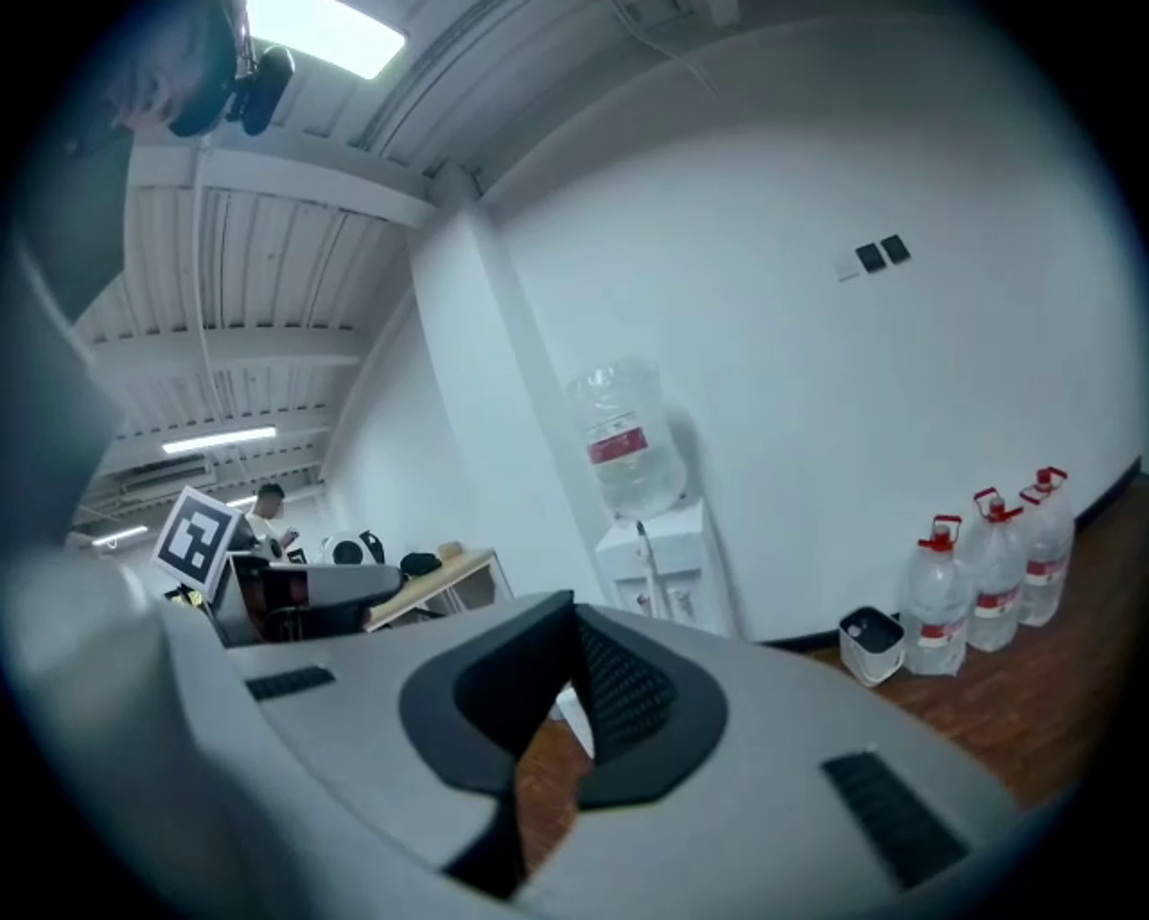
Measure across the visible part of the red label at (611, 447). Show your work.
Actual size ≈ 15.2 cm
Edge pixels: (591, 455), (643, 436)
Size in pixels = √((643 - 591)² + (455 - 436)²) = 55 px
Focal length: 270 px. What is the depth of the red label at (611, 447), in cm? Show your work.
Distance = focal length × actual size / size in pixels = 270 × 15.2 / 55 = 74.6 cm
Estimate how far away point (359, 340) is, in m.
2.21
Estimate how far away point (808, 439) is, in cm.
74.6
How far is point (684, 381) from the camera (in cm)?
93.7
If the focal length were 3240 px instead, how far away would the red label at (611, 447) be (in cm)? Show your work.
Distance = focal length × actual size / size in pixels = 3240 × 15.2 / 55 = 895.4 cm
